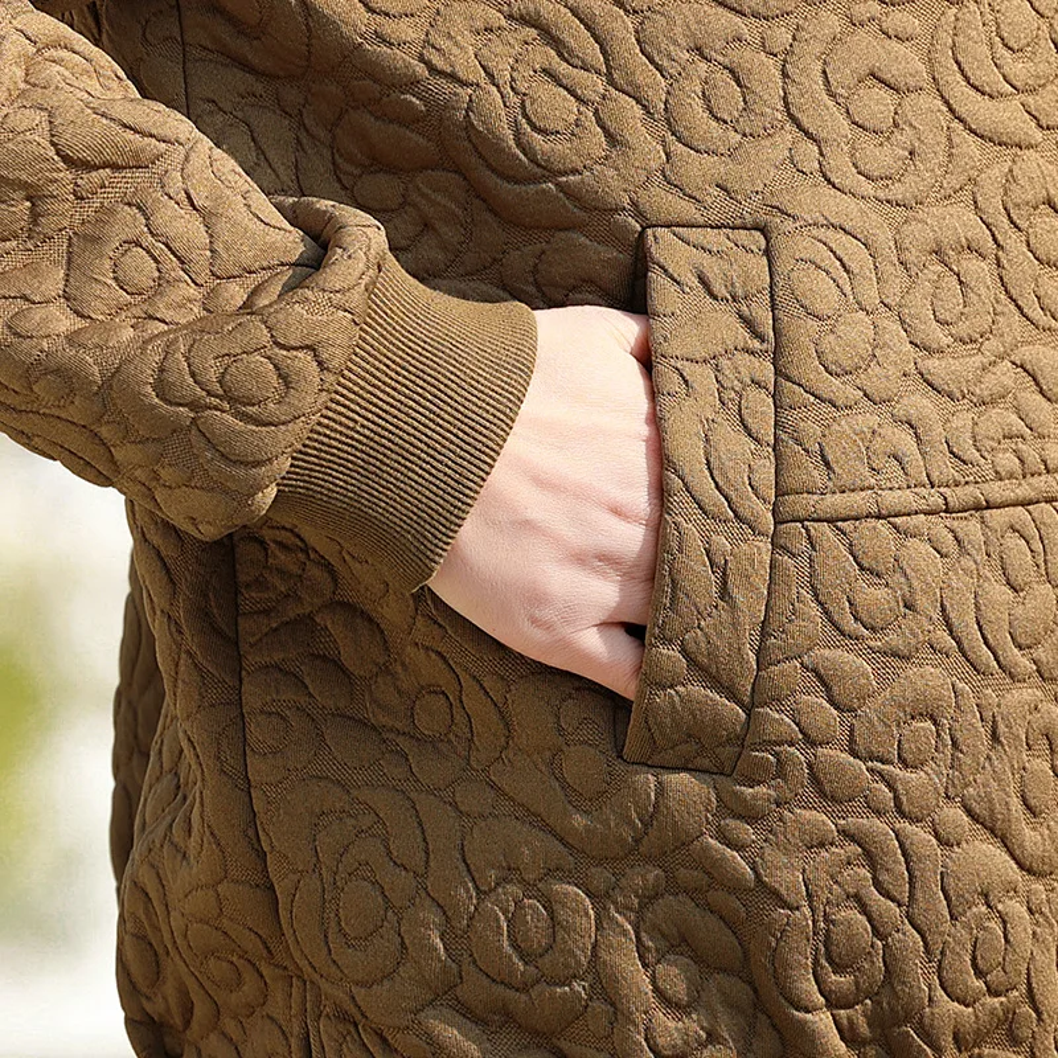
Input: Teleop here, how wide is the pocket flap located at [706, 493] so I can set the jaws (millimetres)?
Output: Looks like 30 millimetres.
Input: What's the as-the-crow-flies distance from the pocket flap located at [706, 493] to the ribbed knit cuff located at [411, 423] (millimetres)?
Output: Around 81 millimetres.
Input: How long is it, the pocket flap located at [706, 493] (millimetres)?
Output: I make the pocket flap located at [706, 493] about 145 millimetres.
